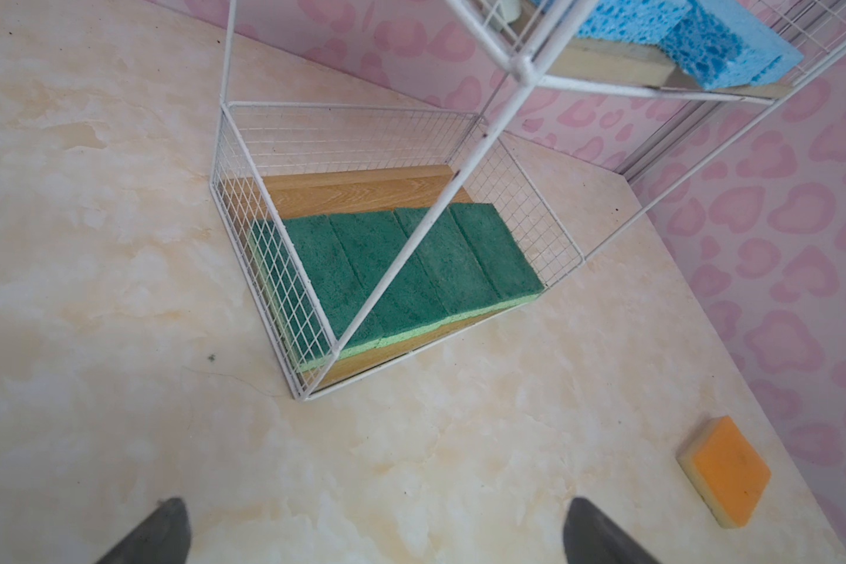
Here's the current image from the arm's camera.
the blue sponge @ (x=721, y=44) fingertip range: 19 centimeters
